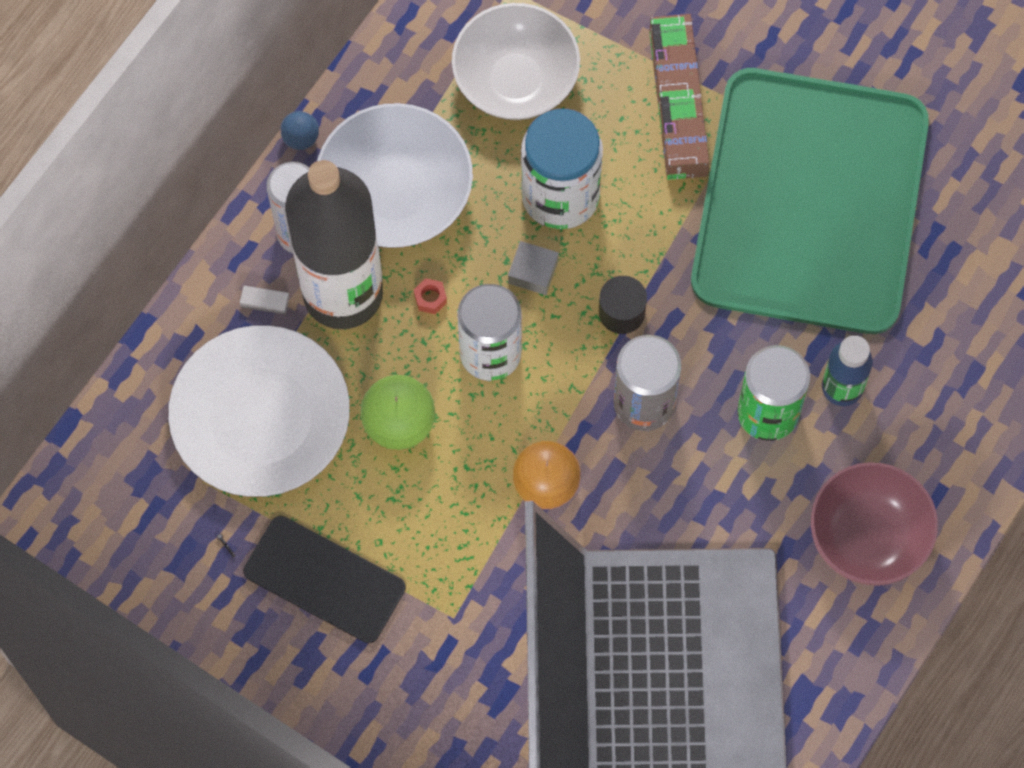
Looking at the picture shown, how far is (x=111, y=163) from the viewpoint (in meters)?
2.914

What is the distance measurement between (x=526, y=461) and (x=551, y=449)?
0.095ft

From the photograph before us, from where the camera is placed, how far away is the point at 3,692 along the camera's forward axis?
11.838ft

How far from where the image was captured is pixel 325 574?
112.01 inches

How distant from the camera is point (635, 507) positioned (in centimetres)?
287.8

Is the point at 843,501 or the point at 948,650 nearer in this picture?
the point at 843,501

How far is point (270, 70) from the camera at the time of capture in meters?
3.191

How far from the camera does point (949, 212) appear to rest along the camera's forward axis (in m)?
2.991

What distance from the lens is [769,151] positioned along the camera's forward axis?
3.013 meters

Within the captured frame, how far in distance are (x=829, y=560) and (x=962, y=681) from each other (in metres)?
0.874

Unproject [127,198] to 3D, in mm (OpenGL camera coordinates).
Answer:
(-424, 205, -3012)

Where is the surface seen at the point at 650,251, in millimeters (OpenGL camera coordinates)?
(151, 145, -2976)

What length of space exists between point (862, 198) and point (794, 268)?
0.113 meters

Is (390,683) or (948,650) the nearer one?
(390,683)

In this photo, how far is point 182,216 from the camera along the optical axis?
3.201m

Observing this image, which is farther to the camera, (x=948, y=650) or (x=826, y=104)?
(x=948, y=650)

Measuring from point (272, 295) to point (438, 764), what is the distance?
542mm

